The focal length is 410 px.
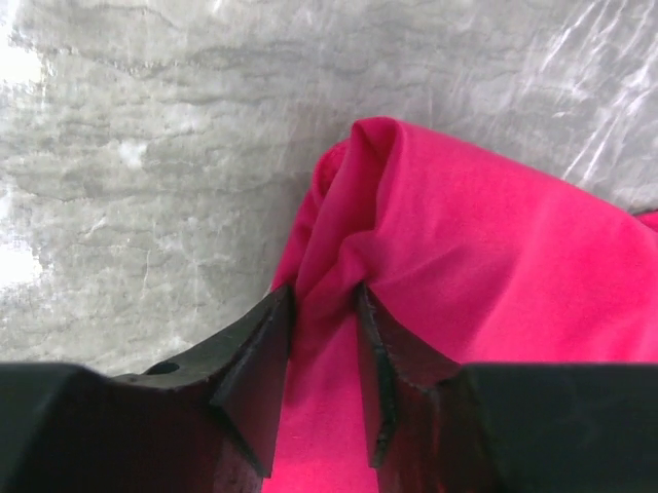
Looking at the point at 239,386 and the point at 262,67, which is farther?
the point at 262,67

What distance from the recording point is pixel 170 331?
14.2cm

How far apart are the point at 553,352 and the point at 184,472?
19.0 centimetres

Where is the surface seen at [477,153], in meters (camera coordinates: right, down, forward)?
(0.051, -0.033, 0.145)

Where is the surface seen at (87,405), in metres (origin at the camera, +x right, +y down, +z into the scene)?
(-0.023, 0.015, 0.036)

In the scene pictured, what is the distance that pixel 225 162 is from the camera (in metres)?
0.128

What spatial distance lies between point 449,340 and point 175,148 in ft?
0.423

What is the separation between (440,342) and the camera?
0.170m

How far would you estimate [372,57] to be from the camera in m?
0.133

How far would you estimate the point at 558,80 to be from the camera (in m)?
0.165

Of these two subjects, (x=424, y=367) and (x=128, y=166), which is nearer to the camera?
(x=424, y=367)

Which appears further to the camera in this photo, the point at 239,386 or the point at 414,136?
the point at 414,136

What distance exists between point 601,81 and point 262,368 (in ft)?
0.602

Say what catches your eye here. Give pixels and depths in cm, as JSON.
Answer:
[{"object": "crimson-pink t-shirt", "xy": [494, 278], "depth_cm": 16.6}]

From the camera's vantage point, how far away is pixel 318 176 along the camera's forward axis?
0.441 ft

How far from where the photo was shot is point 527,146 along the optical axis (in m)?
0.171

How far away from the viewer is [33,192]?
112 mm

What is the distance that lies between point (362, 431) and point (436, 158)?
11.2cm
